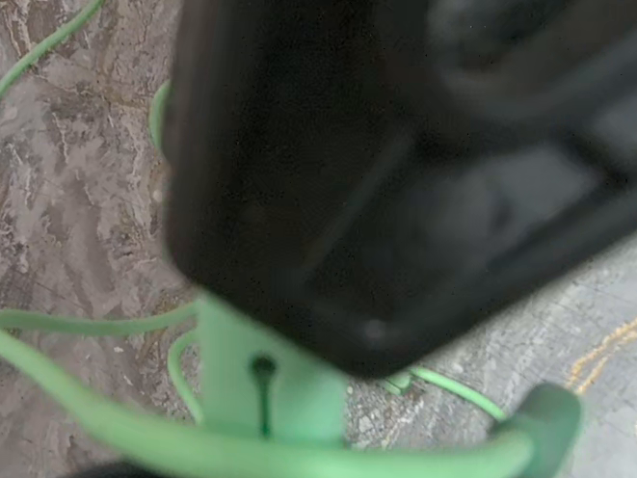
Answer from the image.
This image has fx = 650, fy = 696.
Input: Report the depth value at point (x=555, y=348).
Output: 22.2 centimetres.
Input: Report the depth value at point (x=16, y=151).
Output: 26.4 centimetres.
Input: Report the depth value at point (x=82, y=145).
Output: 26.0 centimetres.
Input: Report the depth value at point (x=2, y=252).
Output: 25.6 centimetres.
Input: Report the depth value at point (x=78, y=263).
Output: 25.1 centimetres.
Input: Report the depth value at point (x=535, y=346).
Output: 22.3 centimetres.
